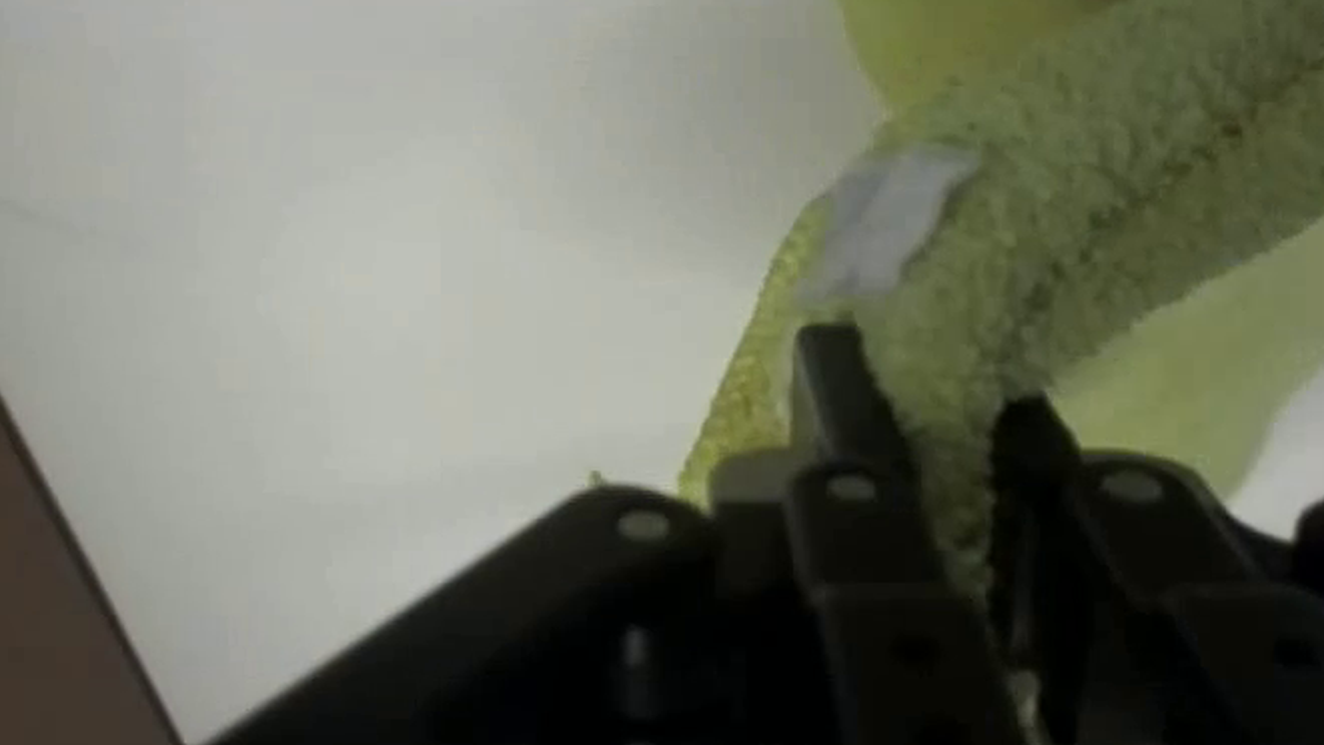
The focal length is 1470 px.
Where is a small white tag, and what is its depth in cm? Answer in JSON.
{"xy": [886, 197], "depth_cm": 17.3}
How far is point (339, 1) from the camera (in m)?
0.30
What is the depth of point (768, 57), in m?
0.28
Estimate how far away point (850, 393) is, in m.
0.15
